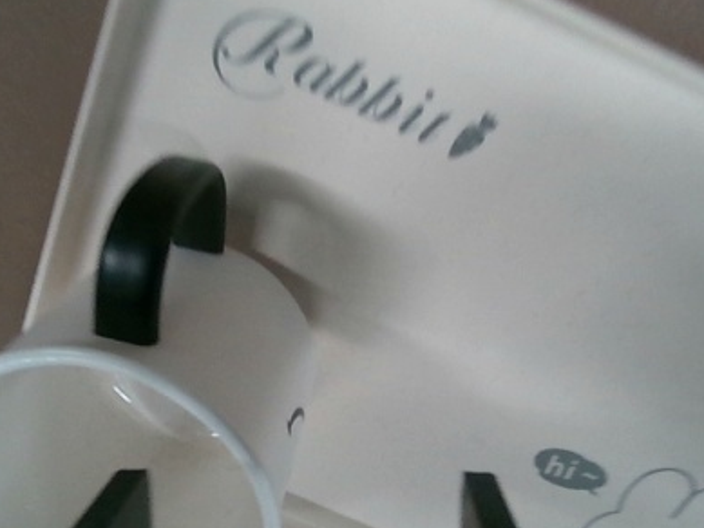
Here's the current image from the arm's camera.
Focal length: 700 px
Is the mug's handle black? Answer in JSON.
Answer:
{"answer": true}
Measure how far the spot at (123, 322) and the spot at (554, 118) are from each other. Report lengths in metres. A rough figure will do.
Answer:
0.13
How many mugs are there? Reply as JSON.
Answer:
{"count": 1}
Give me the direct distance from the spot at (688, 217) to the cup at (227, 351). Report lengths in metres. A rough figure will do.
Answer:
0.15
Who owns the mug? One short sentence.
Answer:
I can't tell from the photo who owns it.
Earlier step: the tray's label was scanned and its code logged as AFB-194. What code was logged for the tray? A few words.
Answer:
Code AFB-194
